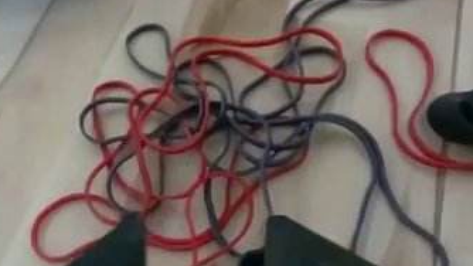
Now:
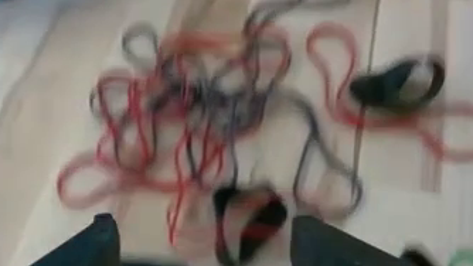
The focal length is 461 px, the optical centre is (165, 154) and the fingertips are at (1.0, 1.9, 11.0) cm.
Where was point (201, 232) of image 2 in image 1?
out of view
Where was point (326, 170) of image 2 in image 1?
[396, 230]
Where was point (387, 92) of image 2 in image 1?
out of view
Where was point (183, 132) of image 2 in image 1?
[200, 168]
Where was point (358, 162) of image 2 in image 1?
[442, 220]
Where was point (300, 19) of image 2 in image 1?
[359, 17]
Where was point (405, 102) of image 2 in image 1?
out of view
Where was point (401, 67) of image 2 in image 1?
out of view
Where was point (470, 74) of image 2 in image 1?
out of view
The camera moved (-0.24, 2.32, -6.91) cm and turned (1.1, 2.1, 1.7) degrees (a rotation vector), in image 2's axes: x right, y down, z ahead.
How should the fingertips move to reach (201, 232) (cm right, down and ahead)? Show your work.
In image 1: out of view, so can't triangulate
Estimated depth ~ 25.1 cm
Right of the camera = (x - centre x) * depth / focal length = (201 - 165) * 25.1 / 461 = 2.0 cm
Down from the camera = (y - centre y) * depth / focal length = (232 - 154) * 25.1 / 461 = 4.2 cm
From the fingertips = (right, down, depth) - fingertips = (2.0, 4.2, 25.1) - (1.0, 1.9, 11.0) = (1.0, 2.3, 14.1) cm
Would the fingertips close on that exact spot? no
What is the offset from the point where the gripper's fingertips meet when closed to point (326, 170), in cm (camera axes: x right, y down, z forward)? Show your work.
In image 1: (396, 230)
Lens distortion: small
With the camera's turn undone = (396, 230) rotated by (-1.1, -2.1, -1.7) degrees = (378, 231)
Shift in y = 231 - 170 = 61 px
Pixels from centre = 231 - 154 = 77 px
Depth = (focal length * move down - pixels from centre * move ahead) / shift = (461 * 2.32 - 77 * (-6.91)) / 61 = (1069.52 - (-532.07)) / 61 = 1601.59 / 61 = 26.3 cm
Right of the camera = (x - centre x) * depth / focal length = (326 - 165) * 26.3 / 461 = 9.2 cm
Down from the camera = (y - centre y) * depth / focal length = (170 - 154) * 26.3 / 461 = 0.9 cm
From the fingertips = (right, down, depth) - fingertips = (9.2, 0.9, 26.3) - (1.0, 1.9, 11.0) = (8.2, -1.0, 15.3) cm
Would the fingertips close on that exact spot? no
